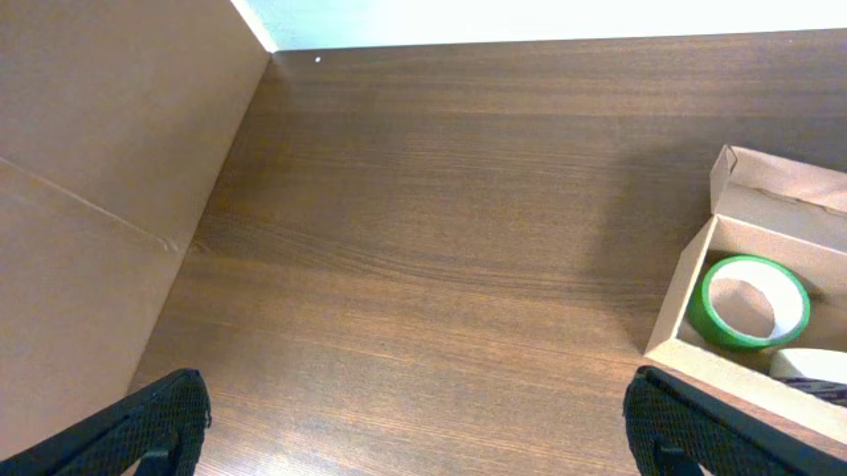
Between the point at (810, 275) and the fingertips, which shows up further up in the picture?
The point at (810, 275).
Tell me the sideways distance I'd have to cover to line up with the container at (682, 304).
Right by 24.0 cm.
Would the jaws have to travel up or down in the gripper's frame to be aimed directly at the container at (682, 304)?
Down.
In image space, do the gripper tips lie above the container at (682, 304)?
No.
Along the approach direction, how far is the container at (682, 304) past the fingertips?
26.1 cm.
